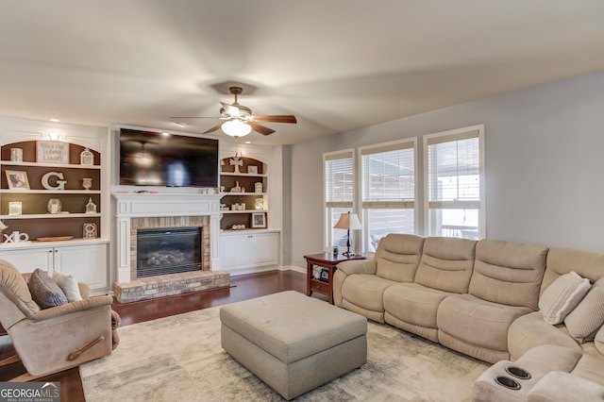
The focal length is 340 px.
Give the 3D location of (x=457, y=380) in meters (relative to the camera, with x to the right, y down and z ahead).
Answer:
(1.24, 1.43, 2.69)

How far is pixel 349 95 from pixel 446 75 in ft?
3.40

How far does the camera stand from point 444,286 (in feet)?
12.4

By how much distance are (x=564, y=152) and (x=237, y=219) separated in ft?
18.1

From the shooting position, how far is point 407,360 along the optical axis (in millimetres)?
3039

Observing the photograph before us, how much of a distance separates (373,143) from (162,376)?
4137mm

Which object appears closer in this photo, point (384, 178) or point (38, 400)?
point (38, 400)

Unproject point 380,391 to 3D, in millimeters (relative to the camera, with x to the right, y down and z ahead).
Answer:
(595, 1435, 2543)

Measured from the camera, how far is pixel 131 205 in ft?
17.4

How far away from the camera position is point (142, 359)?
310cm

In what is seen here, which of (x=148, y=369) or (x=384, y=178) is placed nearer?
(x=148, y=369)

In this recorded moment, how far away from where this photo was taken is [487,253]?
3.59m

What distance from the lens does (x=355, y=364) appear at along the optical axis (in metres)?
2.82

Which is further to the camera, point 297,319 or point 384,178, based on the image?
point 384,178

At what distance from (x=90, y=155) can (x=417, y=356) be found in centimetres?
538

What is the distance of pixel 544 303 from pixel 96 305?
12.8 ft

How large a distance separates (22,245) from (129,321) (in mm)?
1949

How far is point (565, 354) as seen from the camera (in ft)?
7.14

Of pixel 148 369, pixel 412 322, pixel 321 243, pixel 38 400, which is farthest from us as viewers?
pixel 321 243

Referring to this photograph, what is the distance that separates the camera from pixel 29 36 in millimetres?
2441

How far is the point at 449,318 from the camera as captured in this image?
3.14 meters

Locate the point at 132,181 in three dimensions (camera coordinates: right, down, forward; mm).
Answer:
(-2663, -304, 5297)

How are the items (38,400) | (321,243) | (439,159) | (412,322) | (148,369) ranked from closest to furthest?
(38,400) < (148,369) < (412,322) < (439,159) < (321,243)
